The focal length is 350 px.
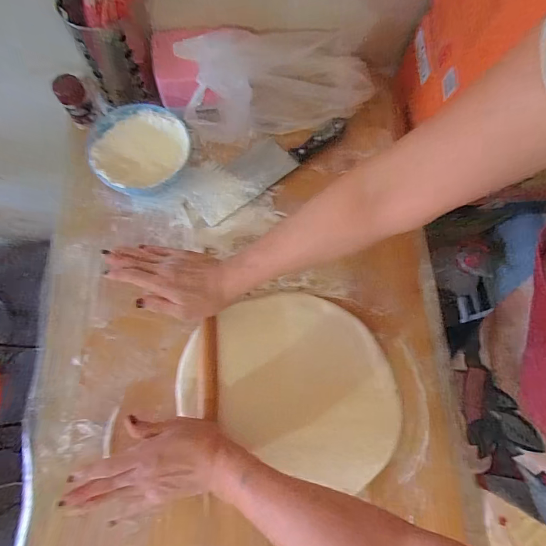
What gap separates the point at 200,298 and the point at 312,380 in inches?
7.58

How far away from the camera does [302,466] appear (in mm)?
448

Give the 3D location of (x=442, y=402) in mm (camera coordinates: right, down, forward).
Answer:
(242, 185, 506)

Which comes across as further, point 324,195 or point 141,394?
point 141,394

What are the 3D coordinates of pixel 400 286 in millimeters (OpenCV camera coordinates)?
(198, 21, 551)

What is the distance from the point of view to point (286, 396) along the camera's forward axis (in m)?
0.485

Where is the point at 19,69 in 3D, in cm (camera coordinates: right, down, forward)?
(-45.1, -36.2, 63.2)

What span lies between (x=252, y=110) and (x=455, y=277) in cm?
81.5

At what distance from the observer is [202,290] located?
0.458 m

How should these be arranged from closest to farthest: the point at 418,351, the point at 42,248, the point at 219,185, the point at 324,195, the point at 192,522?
the point at 324,195 < the point at 192,522 < the point at 418,351 < the point at 219,185 < the point at 42,248

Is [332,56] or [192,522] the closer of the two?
[192,522]

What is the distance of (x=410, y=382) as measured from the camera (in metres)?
0.502

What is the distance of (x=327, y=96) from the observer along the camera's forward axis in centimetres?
60.1

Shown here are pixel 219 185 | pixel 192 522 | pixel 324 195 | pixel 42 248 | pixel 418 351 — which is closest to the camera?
pixel 324 195

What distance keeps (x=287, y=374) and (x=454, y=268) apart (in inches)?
30.34

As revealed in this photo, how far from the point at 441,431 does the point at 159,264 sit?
0.452 metres

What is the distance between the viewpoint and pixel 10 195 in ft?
3.407

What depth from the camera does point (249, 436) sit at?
0.454 metres

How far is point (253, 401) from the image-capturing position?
47.6cm

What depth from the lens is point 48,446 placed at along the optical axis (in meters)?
0.474

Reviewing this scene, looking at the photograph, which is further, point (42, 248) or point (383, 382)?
point (42, 248)

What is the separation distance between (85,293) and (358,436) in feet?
1.438

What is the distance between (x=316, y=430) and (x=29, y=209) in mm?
1128
